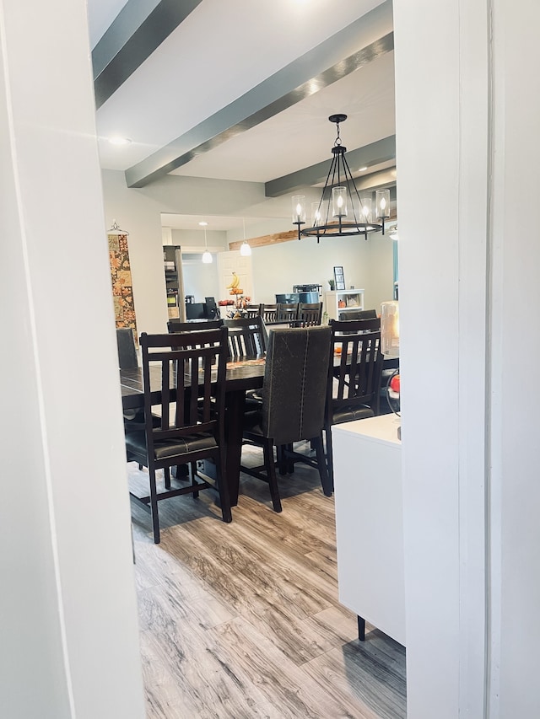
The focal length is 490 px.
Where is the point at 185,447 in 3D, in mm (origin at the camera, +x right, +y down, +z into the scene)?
(-458, 474, 2668)

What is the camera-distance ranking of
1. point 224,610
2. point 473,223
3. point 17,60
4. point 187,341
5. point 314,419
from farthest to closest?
point 314,419, point 187,341, point 224,610, point 473,223, point 17,60

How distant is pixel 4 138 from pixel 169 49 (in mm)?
2639

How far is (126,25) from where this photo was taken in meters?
2.39

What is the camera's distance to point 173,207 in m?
5.55

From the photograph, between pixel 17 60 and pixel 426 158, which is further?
pixel 426 158

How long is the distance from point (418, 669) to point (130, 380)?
229 cm

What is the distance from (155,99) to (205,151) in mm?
904

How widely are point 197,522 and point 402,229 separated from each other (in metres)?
2.18

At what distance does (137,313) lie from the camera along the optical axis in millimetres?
5395

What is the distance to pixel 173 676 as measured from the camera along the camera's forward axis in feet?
5.46

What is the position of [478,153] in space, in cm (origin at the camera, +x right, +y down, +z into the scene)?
(42, -41, 98)

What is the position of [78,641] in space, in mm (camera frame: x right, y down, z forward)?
(-219, 323, 566)

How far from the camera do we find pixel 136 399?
8.43 ft

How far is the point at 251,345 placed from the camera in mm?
4188

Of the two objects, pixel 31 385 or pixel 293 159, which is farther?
pixel 293 159

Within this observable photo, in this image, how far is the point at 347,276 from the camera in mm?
10266

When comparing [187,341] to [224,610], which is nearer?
[224,610]

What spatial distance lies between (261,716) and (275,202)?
18.9 ft

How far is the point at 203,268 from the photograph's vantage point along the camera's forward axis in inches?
432

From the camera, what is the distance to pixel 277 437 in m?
2.84

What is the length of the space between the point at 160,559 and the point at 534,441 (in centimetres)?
198

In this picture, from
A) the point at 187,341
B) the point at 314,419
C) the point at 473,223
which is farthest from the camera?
the point at 314,419
